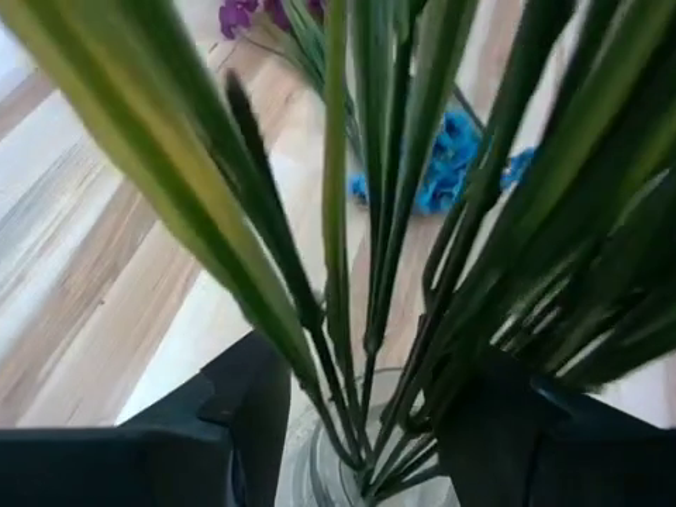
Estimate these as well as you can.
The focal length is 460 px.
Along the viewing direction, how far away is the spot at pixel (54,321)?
24.8 cm.
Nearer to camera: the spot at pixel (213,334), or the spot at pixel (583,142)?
The spot at pixel (583,142).
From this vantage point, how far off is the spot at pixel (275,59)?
40.5 cm.
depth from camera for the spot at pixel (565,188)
7.1 cm.
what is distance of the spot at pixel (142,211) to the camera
29.7 cm.
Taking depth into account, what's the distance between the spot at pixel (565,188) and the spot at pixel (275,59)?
38.2 cm.
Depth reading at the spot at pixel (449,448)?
8.8 cm.
